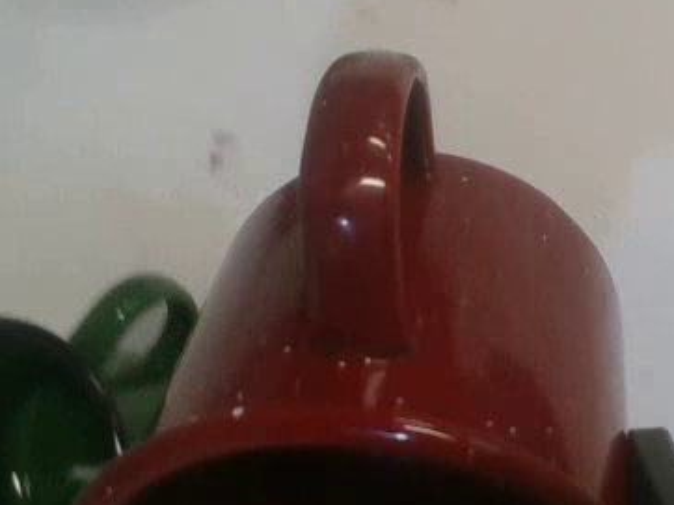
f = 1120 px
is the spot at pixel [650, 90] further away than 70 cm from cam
No
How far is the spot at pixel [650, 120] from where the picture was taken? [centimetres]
35.3 cm
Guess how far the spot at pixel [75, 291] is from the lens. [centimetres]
40.3 cm
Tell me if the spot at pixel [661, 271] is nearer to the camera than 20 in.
Yes
